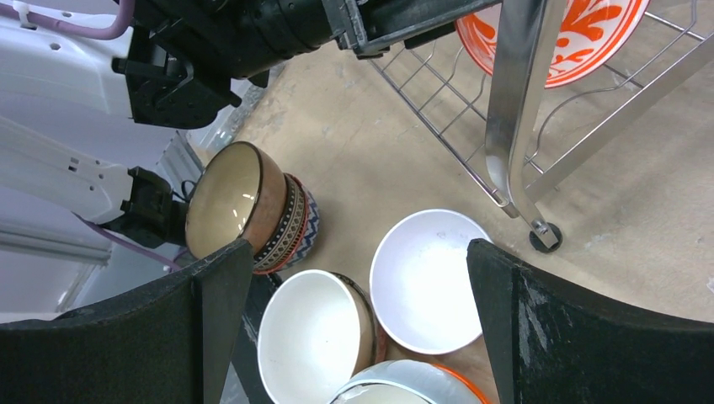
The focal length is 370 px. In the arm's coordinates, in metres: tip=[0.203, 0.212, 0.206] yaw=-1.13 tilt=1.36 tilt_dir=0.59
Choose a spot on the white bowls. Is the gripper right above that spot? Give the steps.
White bowls: at (430, 279)
Going straight down, the gripper lands at: (504, 304)
Offset right in the image ≈ -0.061 m
Offset up in the image ≈ 0.029 m
Image right, in the arm's axes = (cos(yaw), sin(yaw)) = (cos(-1.13), sin(-1.13)) = (0.427, -0.904)
Image up, in the arm's axes = (-sin(yaw), cos(yaw)) = (0.904, 0.427)
Move = offset right × image right + offset up × image up = -0.061 × (0.427, -0.904) + 0.029 × (0.904, 0.427) = (0.000, 0.068) m
Goal = tip + move = (0.203, 0.212) + (0.000, 0.068) = (0.203, 0.280) m
Distance to move = √(0.000² + 0.068²) = 0.068 m
Lined up (within 0.02 m)? 0.068 ≥ 0.02, so no
